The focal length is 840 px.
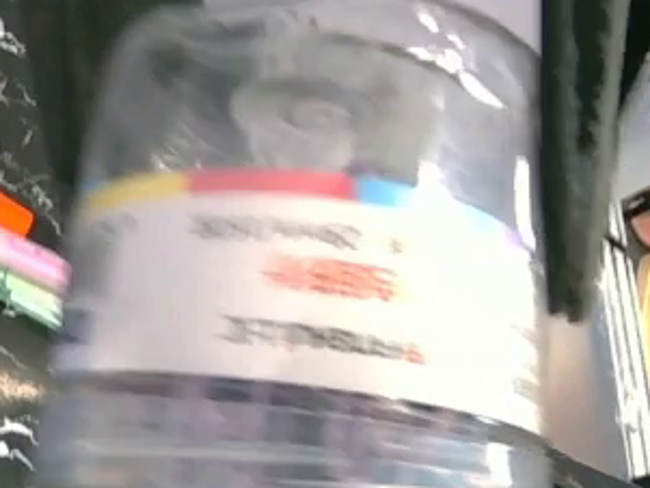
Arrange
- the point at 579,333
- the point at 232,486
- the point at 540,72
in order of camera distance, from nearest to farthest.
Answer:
the point at 232,486, the point at 540,72, the point at 579,333

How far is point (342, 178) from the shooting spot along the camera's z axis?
8.2 cm

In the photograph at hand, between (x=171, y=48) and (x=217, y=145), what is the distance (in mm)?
16

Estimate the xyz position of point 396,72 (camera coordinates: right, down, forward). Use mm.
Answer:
(7, -17, 87)

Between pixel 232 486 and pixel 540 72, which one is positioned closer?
pixel 232 486

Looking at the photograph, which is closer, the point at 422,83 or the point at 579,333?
the point at 422,83

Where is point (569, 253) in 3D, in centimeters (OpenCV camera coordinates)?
(2.6, 0.1, 9.6)

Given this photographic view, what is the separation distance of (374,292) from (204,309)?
16 millimetres

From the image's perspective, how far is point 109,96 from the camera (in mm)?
99

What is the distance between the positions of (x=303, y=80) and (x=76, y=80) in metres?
0.04

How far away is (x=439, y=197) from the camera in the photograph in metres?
0.08

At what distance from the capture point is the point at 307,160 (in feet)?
0.27

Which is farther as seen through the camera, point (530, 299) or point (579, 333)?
point (579, 333)

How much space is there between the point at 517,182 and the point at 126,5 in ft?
0.21

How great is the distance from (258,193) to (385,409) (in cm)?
2.3

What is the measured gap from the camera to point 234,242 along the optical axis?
80mm

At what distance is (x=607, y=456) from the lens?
0.87m

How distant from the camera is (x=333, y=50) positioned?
0.09 metres

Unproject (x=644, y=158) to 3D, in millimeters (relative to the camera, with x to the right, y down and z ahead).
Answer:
(146, -39, 419)

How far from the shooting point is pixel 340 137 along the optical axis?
84mm

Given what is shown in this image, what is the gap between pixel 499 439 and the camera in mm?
83

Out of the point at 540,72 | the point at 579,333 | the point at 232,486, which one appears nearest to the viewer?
the point at 232,486

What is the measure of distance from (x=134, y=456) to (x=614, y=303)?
1024 millimetres
